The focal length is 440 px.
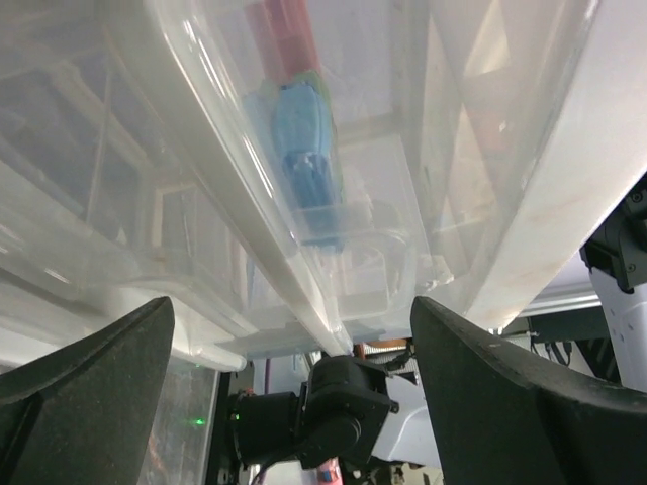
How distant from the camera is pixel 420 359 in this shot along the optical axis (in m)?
0.135

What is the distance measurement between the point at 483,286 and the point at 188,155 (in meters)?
0.124

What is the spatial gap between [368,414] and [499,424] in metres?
0.293

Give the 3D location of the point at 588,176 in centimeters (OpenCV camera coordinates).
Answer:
(6.0, -1.5, 10.3)

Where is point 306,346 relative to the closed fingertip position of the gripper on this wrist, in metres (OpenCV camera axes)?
(0.003, 0.034, 0.076)

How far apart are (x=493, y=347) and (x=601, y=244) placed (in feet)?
0.975

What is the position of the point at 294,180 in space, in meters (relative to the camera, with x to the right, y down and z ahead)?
(-0.007, -0.015, 0.109)

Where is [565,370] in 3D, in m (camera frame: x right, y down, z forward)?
(0.044, 0.023, 0.083)

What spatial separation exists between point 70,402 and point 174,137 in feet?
0.169

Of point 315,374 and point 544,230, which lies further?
point 315,374

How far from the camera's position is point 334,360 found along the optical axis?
0.393m

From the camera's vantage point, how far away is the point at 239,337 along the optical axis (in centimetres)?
20.5

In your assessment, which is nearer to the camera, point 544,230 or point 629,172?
point 629,172

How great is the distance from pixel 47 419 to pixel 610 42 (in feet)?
0.360

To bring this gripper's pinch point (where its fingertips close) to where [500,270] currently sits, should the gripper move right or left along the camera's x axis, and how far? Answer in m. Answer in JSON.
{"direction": "right", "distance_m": 0.071}

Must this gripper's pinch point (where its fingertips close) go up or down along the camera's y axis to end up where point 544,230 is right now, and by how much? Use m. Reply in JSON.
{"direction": "up", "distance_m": 0.022}

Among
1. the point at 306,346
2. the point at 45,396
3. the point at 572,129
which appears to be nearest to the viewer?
the point at 45,396

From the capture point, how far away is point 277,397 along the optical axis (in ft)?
1.263

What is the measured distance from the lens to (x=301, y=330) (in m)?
0.202

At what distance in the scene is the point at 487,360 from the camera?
0.293 feet

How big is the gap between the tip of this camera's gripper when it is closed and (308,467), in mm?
282

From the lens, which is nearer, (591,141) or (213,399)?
(591,141)

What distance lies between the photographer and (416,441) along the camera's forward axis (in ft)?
1.219

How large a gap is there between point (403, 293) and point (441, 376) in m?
0.072

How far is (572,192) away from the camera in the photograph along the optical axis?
10.9 cm

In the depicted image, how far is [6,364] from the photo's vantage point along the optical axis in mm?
173

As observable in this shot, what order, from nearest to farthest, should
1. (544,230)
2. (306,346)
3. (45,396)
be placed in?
(45,396) < (544,230) < (306,346)
